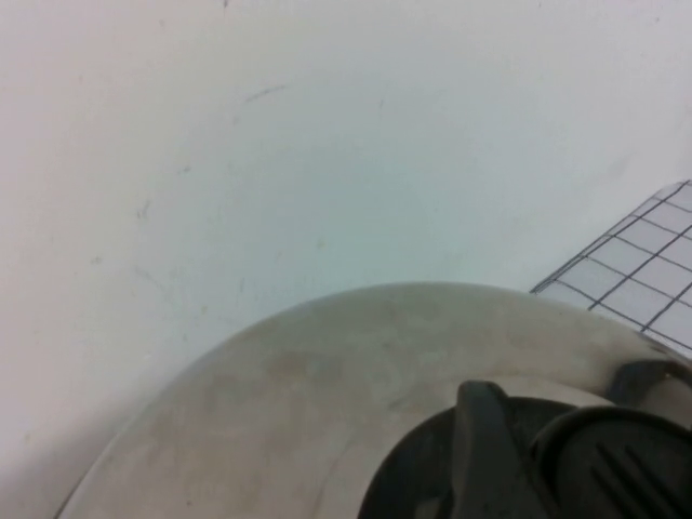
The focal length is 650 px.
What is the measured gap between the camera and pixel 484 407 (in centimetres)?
10.0

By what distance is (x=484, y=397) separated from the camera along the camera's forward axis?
4.12 inches

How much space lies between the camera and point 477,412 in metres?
0.098

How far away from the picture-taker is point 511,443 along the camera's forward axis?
88 mm

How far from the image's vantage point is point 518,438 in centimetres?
9.1

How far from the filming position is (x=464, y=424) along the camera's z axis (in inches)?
3.85

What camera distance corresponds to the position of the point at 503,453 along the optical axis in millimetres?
86

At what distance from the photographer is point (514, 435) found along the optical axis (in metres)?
0.091
